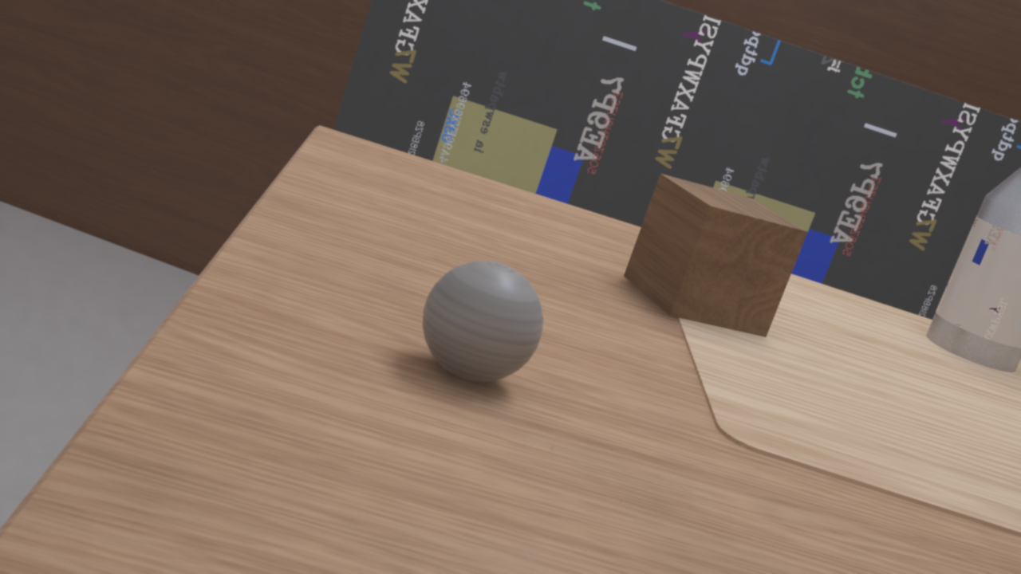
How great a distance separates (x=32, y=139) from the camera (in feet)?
11.00

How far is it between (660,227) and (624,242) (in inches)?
4.54

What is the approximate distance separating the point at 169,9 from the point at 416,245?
283.1 cm

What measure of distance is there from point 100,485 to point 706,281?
36.4cm

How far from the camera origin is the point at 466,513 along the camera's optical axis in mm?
337

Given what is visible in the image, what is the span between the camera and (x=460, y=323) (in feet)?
1.36

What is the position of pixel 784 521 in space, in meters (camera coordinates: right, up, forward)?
(0.084, -0.072, 0.405)

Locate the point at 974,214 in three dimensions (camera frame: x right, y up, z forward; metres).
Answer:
(0.415, 0.065, 1.177)

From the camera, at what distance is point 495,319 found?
0.41 meters

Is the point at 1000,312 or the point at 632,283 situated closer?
the point at 632,283

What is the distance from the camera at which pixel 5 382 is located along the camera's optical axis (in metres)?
2.42

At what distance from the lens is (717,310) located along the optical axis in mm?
610

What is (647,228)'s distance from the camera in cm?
63.9

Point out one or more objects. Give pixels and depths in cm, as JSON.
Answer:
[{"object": "ball", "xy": [482, 320], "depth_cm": 41.3}]

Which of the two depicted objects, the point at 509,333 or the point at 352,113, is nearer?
the point at 509,333

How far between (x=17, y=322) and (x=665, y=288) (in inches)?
92.53

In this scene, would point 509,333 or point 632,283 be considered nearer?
point 509,333

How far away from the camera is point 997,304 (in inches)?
28.34
